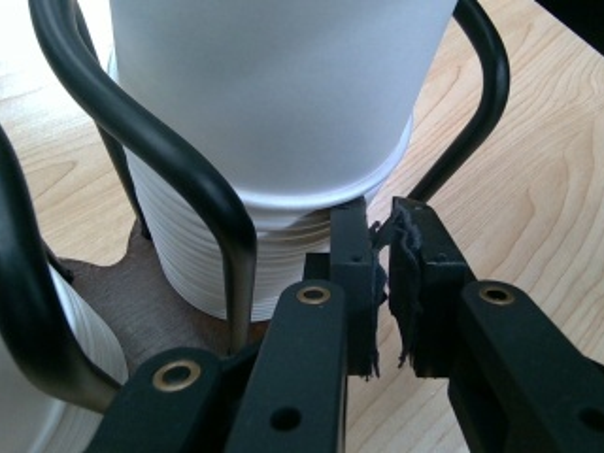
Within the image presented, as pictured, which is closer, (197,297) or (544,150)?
(197,297)

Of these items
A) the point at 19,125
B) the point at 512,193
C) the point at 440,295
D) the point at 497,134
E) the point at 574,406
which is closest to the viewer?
the point at 574,406

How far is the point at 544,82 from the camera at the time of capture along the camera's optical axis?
0.31 meters

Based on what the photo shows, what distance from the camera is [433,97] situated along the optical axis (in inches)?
10.79

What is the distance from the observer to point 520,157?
0.26m

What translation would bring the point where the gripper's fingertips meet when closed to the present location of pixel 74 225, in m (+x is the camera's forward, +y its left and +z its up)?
(0.079, 0.119, 0.002)

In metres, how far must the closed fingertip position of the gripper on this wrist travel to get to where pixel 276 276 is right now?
0.03

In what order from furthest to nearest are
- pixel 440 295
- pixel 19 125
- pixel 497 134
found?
pixel 497 134 > pixel 19 125 > pixel 440 295

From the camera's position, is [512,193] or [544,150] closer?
[512,193]

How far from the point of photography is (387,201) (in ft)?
0.74

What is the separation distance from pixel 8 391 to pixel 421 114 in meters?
0.25

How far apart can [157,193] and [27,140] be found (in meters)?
0.15

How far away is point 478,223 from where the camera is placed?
229 mm

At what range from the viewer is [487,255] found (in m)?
0.22

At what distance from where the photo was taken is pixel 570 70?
323 mm

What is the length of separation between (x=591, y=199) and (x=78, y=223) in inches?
11.79

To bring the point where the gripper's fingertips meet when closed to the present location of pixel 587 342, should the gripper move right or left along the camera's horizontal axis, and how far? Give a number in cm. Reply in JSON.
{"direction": "right", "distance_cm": 13.3}

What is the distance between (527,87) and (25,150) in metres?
0.33

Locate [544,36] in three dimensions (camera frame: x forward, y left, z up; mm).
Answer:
(340, -213, 167)

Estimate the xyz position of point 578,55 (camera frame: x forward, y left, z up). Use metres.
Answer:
(0.337, -0.242, 0.150)

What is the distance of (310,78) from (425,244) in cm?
3.8

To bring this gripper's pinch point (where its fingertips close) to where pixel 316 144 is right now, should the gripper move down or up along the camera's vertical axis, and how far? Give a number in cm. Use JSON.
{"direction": "up", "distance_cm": 1.7}

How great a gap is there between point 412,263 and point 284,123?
1.43 inches

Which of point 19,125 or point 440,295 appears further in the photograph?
point 19,125

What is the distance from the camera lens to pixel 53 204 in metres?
0.19

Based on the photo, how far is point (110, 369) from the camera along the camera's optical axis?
136mm

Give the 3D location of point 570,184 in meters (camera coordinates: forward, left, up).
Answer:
(0.259, -0.180, 0.029)
